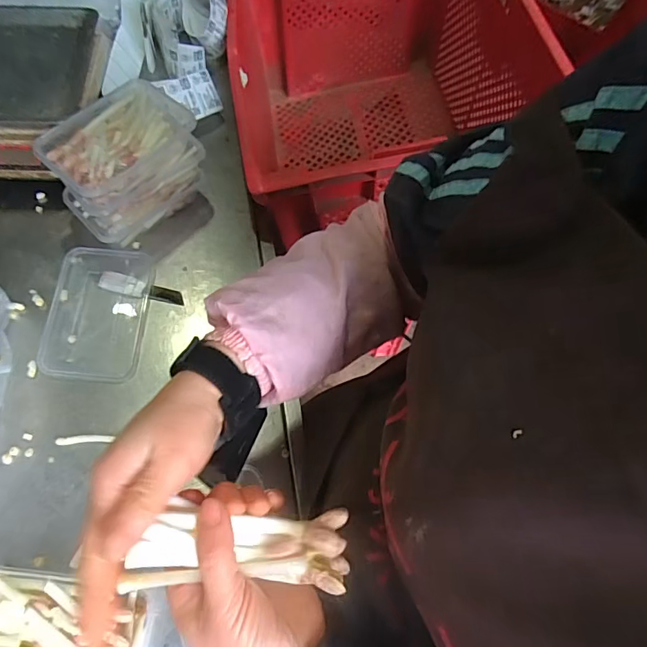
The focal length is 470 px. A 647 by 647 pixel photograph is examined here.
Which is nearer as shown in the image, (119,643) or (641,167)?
(641,167)

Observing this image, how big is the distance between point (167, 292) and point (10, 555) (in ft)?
1.03

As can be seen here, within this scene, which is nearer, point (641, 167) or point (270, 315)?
point (641, 167)

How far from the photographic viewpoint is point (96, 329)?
0.53m

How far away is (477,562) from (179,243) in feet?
1.69

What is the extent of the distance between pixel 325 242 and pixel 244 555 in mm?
211

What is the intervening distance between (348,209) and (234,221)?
0.16 metres

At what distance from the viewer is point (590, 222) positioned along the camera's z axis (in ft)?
0.69

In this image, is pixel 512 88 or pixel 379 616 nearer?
pixel 379 616

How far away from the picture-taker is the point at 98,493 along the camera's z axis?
24.0cm

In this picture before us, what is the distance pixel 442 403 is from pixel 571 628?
87 millimetres

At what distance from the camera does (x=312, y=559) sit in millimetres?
273

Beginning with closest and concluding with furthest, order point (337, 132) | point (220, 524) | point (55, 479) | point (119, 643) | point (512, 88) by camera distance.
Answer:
point (220, 524), point (119, 643), point (55, 479), point (512, 88), point (337, 132)

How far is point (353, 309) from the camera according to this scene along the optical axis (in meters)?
0.34

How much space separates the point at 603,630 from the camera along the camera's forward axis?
173 mm

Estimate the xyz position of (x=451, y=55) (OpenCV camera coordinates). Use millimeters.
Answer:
(242, -527, 950)

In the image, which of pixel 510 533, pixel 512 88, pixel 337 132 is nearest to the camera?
pixel 510 533

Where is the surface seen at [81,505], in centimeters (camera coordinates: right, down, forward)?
(-24.3, 18.1, 44.8)

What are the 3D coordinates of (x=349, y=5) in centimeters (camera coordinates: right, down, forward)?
(4.5, -63.2, 92.7)

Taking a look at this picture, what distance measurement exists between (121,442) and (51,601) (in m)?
0.25

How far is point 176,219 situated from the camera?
620mm

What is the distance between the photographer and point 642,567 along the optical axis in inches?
6.66

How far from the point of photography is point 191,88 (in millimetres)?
647
